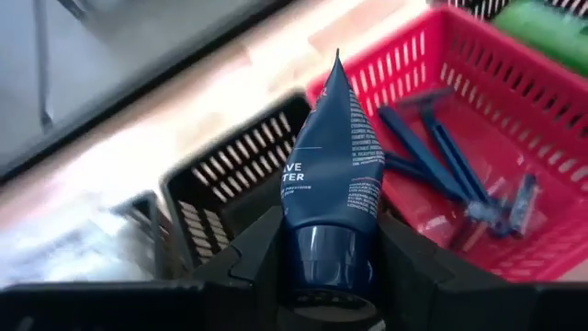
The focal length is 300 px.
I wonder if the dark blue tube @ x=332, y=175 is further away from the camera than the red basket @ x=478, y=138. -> no
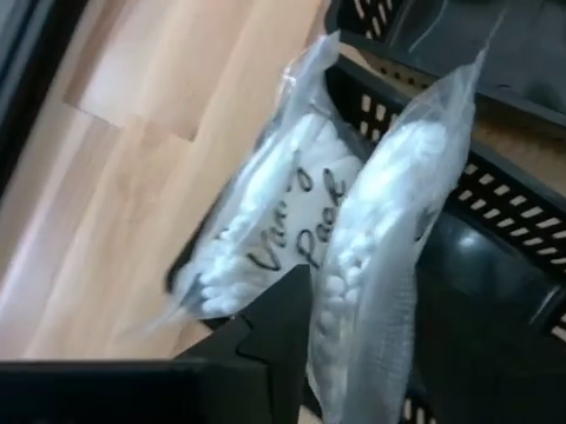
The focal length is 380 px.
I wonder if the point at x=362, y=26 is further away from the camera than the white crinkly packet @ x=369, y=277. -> yes
